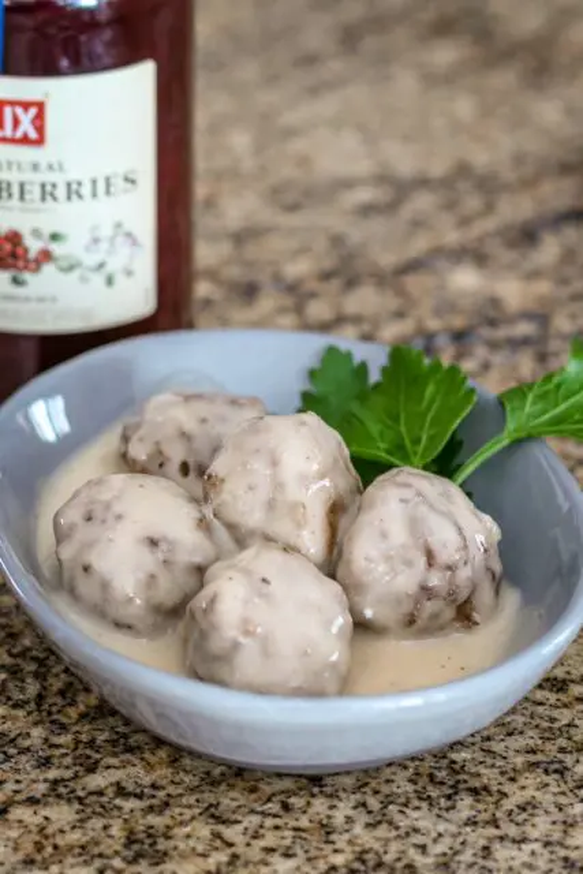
**Tell me by how much pixel (407, 297) is farther from the camera than the parsley stem at (481, 456). (in millimeters) A rough figure will do.**
By about 192 millimeters.

**How far away does the green parsley leaf at (408, 411) sit from the point where this was shot in millimeters? A rough figure will do.**
Maybe 649 millimeters.

**How far away does the meatball at (269, 626) sit from the point where this was shot in millimeters? A rough figure will do.**
Around 551 millimeters.

**What is the distance between the camera and pixel (552, 410) in millimeters? A rough figure will do.**
Depth: 642 millimeters.

**ok so pixel (279, 533) and pixel (150, 189), which one is further away from the camera in this shot**
My answer is pixel (150, 189).

